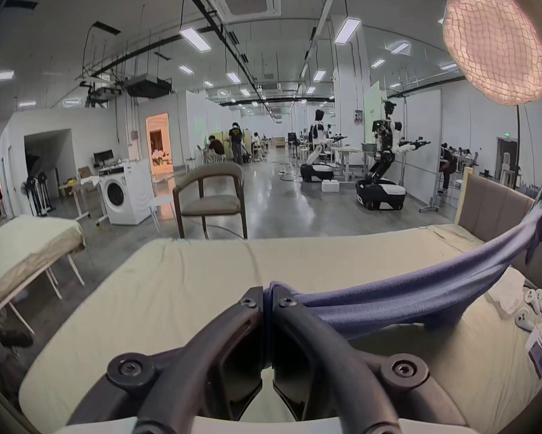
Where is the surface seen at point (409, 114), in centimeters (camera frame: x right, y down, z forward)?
(239.1, -170.5, 246.3)

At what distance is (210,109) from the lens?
645.6cm

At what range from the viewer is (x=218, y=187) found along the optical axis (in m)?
4.170

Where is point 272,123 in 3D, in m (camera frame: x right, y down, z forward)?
(0.057, -3.558, 6.832)

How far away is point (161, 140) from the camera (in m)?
6.134

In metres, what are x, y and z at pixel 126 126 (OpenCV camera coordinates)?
(-5.297, -3.243, 5.275)

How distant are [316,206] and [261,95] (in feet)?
19.791

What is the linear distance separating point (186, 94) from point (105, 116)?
3315 millimetres

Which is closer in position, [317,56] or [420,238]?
[420,238]

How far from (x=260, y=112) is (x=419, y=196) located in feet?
20.358

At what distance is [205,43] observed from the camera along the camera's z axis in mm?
3010

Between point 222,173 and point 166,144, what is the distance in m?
5.966

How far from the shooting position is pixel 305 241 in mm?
945

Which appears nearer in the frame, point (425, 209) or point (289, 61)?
point (425, 209)

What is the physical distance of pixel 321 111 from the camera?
11.804ft

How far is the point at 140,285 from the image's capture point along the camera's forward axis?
2.096 ft

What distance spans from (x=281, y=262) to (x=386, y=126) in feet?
7.943

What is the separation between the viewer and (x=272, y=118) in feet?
22.053

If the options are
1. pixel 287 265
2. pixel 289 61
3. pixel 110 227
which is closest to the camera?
pixel 287 265

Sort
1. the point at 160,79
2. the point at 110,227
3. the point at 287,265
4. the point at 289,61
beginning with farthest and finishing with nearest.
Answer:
1. the point at 289,61
2. the point at 160,79
3. the point at 110,227
4. the point at 287,265

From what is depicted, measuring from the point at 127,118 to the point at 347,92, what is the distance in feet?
25.150

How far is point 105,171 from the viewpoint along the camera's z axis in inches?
77.10

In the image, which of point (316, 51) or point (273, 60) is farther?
point (273, 60)
